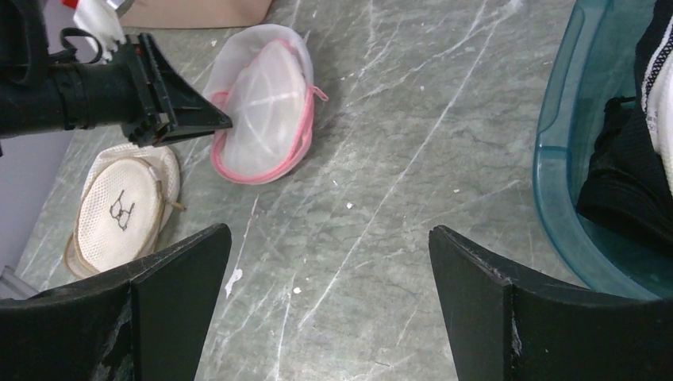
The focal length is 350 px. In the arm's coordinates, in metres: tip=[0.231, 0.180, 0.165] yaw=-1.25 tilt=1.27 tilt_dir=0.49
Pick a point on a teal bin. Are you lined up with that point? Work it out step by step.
Teal bin: at (564, 140)
Going straight down, the gripper lands at: (429, 272)
Offset right in the image ≈ 0.101 m
Offset up in the image ≈ 0.053 m
Image right, in the arm's axes = (cos(yaw), sin(yaw)) = (cos(-1.25), sin(-1.25)) = (0.315, -0.949)
Image up, in the arm's axes = (-sin(yaw), cos(yaw)) = (0.949, 0.315)
Move = offset right × image right + offset up × image up = 0.101 × (0.315, -0.949) + 0.053 × (0.949, 0.315) = (0.082, -0.079) m
Target = tip + move = (0.231, 0.180) + (0.082, -0.079) = (0.313, 0.101) m
Distance to move = √(0.082² + (-0.079)²) = 0.114 m
Lined up (within 0.02 m)? 0.114 ≥ 0.02, so no
